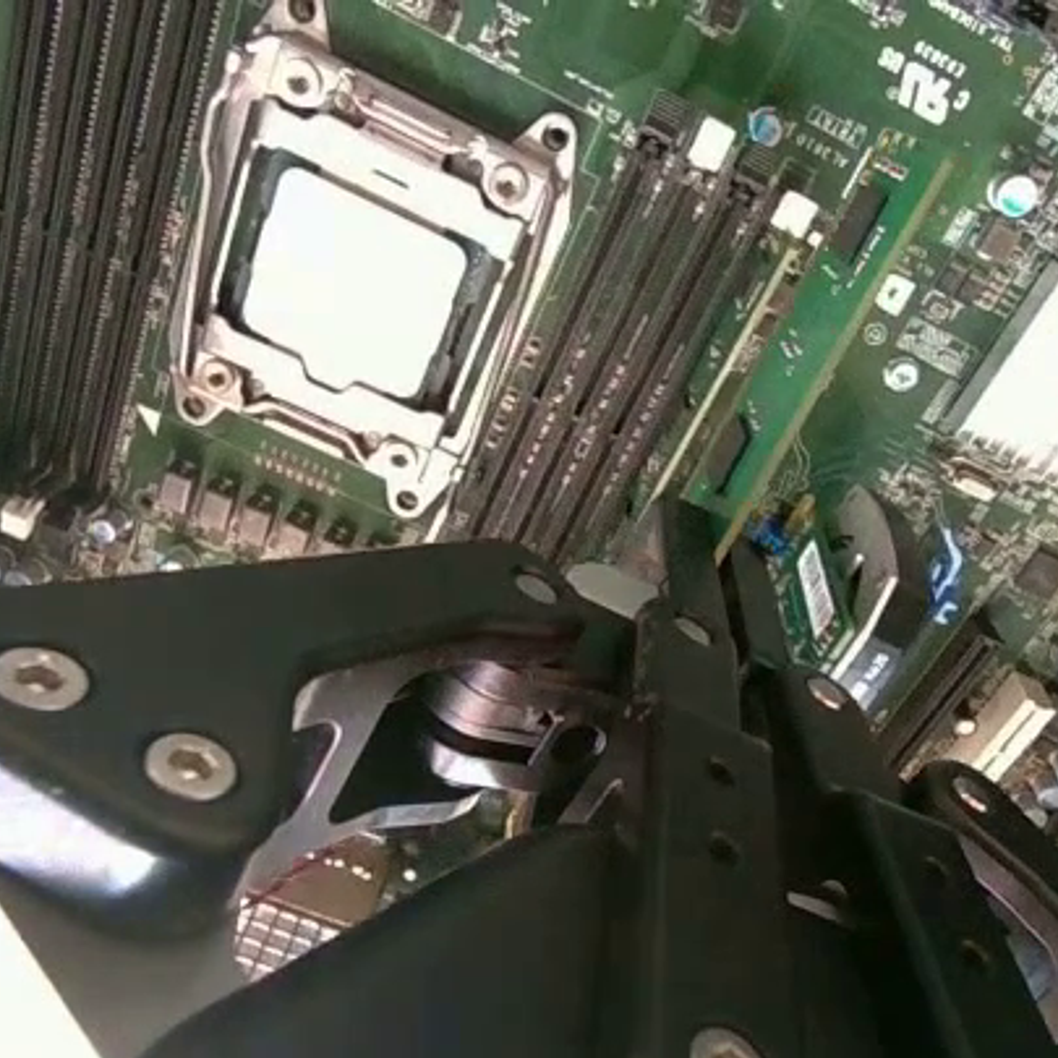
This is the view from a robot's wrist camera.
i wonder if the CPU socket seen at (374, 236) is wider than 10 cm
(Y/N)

N

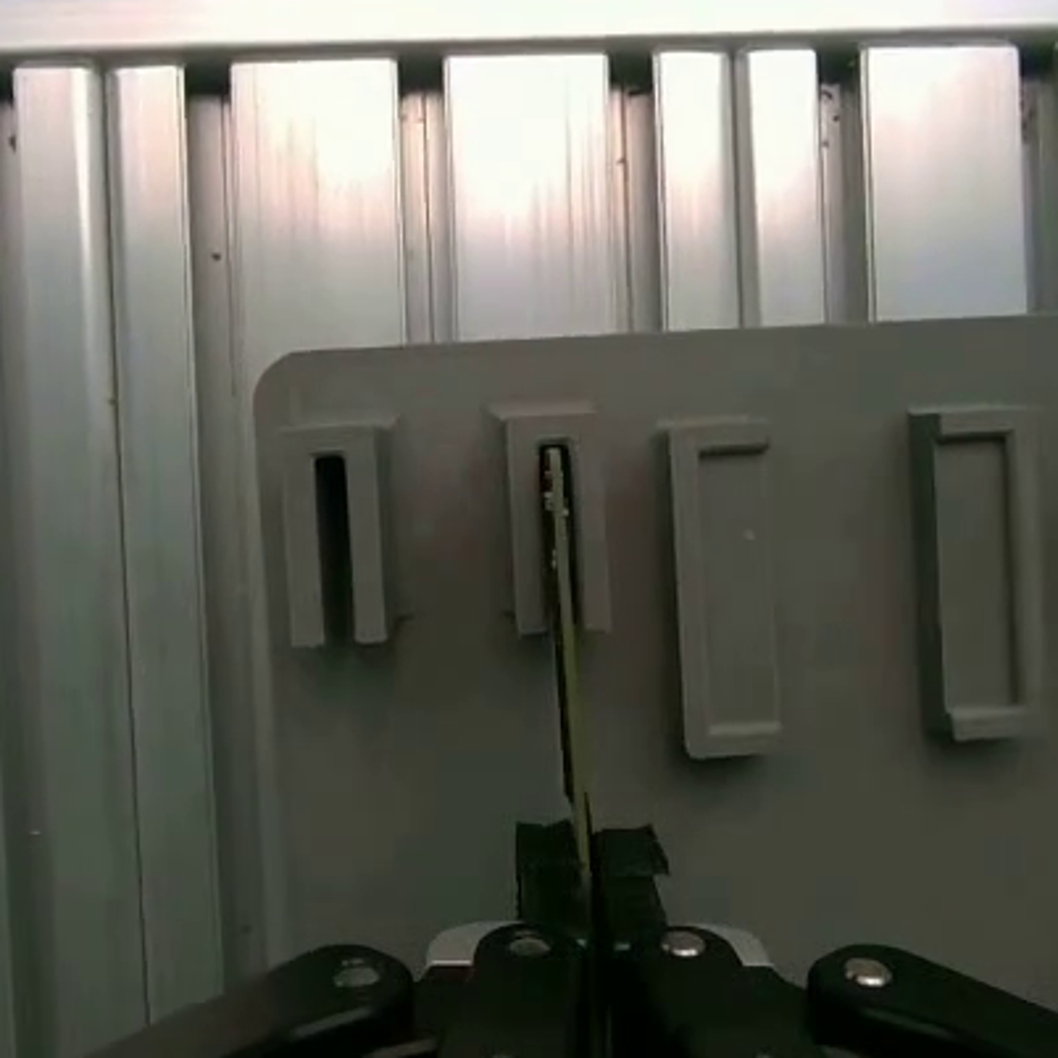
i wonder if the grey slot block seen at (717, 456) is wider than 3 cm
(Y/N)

N

